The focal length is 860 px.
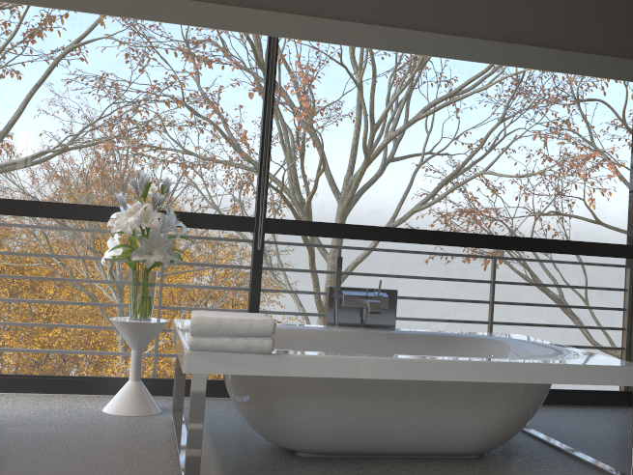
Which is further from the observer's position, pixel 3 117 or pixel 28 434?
pixel 3 117

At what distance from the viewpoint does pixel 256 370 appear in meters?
3.26

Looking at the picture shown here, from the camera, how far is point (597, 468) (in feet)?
12.7

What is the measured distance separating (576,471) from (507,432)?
1.13 feet

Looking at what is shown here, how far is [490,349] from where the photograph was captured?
4548 millimetres

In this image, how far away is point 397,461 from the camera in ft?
12.5

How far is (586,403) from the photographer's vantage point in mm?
5608

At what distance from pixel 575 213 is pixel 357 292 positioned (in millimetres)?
3582

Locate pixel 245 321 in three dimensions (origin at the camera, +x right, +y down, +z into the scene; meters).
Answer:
(-0.26, 0.31, 3.24)

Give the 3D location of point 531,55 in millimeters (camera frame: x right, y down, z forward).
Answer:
(1401, -1189, 5494)

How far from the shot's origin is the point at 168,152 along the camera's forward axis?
6.89 m

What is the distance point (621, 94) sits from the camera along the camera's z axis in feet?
26.3

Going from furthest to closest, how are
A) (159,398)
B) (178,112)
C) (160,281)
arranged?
(160,281), (178,112), (159,398)

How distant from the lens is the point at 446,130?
7.25 m

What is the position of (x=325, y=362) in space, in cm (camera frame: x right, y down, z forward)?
(3, 48, 331)

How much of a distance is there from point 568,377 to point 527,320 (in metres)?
3.87

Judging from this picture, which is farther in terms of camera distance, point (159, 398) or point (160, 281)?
point (160, 281)

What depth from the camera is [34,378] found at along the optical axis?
194 inches

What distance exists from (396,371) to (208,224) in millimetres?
2092

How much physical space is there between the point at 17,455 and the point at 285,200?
43.8 ft

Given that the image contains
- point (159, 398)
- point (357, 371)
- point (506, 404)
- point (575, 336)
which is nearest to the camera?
point (357, 371)

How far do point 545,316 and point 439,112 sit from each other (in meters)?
1.99

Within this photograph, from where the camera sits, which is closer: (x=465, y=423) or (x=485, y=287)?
(x=465, y=423)
